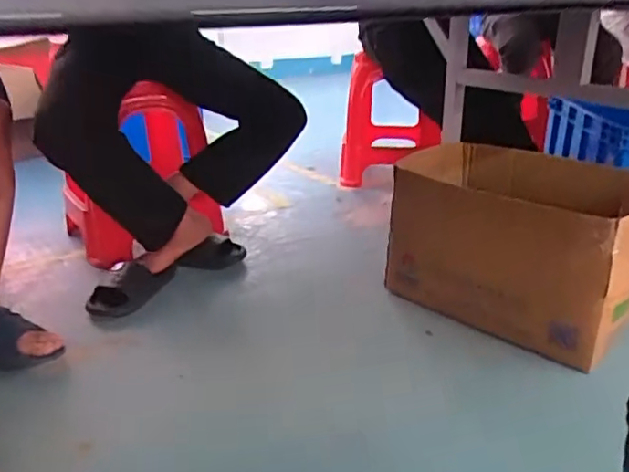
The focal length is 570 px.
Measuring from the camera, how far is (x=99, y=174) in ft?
3.880

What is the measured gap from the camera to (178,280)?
1.334 metres

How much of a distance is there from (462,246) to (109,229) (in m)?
0.848

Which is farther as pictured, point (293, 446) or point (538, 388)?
point (538, 388)

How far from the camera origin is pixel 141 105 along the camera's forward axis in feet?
4.470

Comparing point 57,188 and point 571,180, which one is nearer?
point 571,180

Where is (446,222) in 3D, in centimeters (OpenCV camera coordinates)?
(26.4, -2.7, 112.7)

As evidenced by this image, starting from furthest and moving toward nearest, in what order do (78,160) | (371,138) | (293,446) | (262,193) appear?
(371,138) → (262,193) → (78,160) → (293,446)

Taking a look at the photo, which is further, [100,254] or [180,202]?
[100,254]

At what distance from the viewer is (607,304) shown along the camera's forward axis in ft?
3.173

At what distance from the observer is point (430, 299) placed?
119.1cm

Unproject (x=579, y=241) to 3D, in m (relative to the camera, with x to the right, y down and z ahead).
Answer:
(0.459, 0.009, 0.970)

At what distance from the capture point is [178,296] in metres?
1.302

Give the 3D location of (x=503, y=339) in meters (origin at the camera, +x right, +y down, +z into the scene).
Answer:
(0.378, 0.206, 1.126)

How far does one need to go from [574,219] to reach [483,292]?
235mm

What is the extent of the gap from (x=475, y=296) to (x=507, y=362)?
0.144 m

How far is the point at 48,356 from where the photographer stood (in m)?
1.054

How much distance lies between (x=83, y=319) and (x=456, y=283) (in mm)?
776

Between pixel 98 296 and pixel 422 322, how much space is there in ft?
2.257

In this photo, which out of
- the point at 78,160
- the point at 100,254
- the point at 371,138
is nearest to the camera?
the point at 78,160

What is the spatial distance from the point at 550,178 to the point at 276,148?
2.155 feet

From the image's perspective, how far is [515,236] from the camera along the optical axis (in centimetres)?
105.3

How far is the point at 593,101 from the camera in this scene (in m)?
1.276
